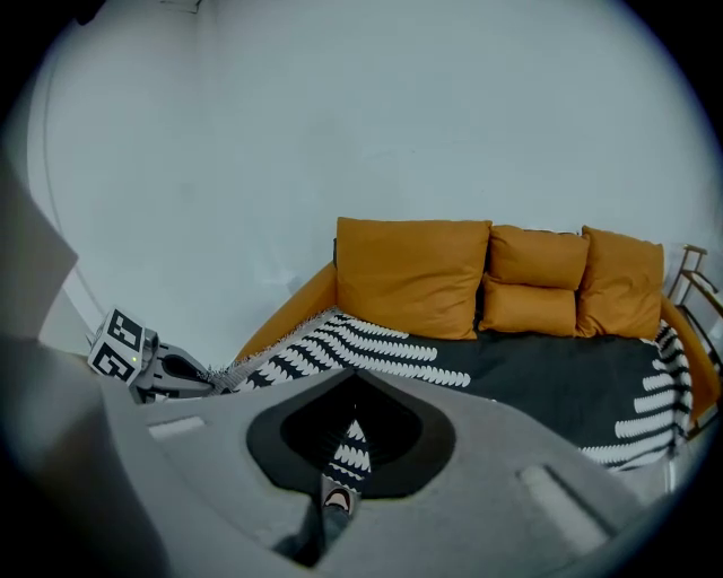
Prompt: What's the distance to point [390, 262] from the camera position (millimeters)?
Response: 519 mm

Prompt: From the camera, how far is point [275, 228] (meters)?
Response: 0.903 m

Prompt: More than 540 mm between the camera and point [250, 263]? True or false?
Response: True

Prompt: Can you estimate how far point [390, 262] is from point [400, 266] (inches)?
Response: 1.4 in

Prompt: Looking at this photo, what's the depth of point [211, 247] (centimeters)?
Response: 77.4 cm

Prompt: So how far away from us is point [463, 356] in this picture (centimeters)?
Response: 41.6 cm

